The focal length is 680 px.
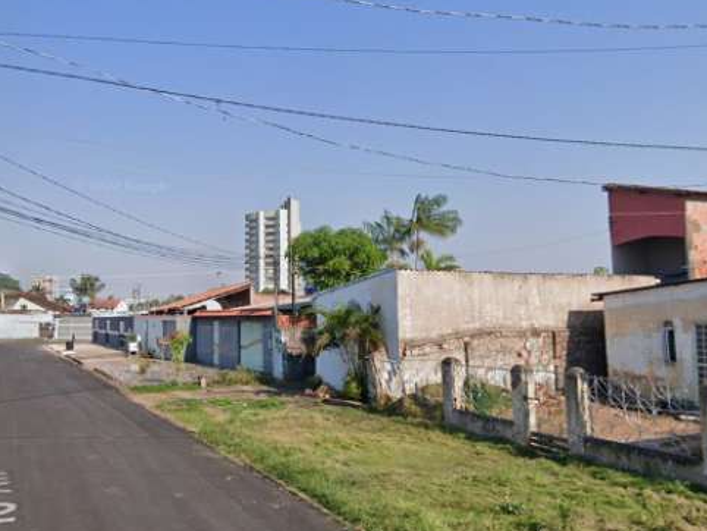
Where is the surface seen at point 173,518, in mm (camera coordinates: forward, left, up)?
(9105, 2391, -3374)

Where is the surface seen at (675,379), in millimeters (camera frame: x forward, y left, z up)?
(18248, -8757, -3097)

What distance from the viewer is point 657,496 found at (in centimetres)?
976

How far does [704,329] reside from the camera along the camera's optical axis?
17.5 m

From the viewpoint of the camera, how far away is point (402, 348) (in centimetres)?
2019

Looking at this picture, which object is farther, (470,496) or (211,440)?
(211,440)

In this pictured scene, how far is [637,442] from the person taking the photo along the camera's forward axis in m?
13.7

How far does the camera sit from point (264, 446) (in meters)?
13.8

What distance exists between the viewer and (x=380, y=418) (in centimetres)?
1786

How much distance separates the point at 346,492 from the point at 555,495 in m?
3.09

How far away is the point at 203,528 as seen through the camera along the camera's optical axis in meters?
8.63

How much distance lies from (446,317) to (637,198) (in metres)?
12.3

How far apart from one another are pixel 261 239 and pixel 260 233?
67 centimetres

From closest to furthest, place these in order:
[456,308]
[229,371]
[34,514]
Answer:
[34,514], [456,308], [229,371]

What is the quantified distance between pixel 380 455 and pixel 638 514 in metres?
5.34

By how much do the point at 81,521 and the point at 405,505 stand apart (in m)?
4.28

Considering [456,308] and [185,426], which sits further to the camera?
[456,308]

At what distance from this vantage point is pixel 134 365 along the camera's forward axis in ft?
120

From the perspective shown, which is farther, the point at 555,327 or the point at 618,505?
the point at 555,327

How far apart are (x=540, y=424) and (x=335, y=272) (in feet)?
96.7

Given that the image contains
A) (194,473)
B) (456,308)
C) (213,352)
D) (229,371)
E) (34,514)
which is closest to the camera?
(34,514)

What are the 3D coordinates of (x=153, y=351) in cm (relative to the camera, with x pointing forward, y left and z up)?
(4486, 1310, -564)

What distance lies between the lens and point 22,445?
14506 millimetres
